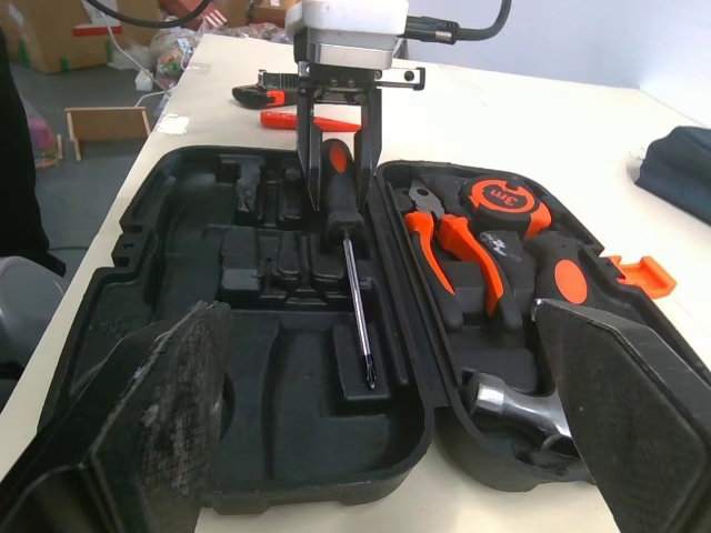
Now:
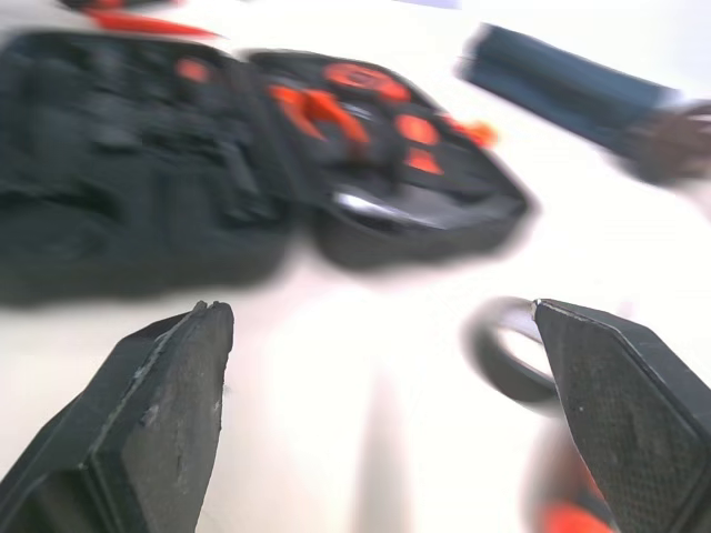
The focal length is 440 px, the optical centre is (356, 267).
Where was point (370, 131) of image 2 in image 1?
[510, 276]
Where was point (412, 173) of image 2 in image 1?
hidden
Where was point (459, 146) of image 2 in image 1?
[617, 298]
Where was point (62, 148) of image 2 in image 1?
[194, 290]
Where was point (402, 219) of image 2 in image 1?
[541, 424]
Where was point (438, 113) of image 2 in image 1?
[592, 246]
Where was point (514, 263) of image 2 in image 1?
hidden
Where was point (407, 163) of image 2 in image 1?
hidden
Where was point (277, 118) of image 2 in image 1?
[406, 259]
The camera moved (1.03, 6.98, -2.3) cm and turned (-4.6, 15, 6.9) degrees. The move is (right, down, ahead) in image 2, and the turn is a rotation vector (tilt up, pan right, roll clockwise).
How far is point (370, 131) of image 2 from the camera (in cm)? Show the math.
Match in image 1: (510, 276)
Lens distortion: small
Corrected for the turn = (510, 276) rotated by (4.6, -15, -6.9) degrees = (387, 230)
Shift in y = 230 - 131 = 99 px
Pixels from centre = 230 - 267 = -37 px
Depth = (focal length * move down - pixels from centre * move ahead) / shift = (440 * 6.98 - (-37) * (-2.3)) / 99 = (3071.2 - 85.1) / 99 = 2986.1 / 99 = 30.2 cm
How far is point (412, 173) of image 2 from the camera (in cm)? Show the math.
Match in image 1: hidden, so can't triangulate
Depth by eye ≈ 25.7 cm
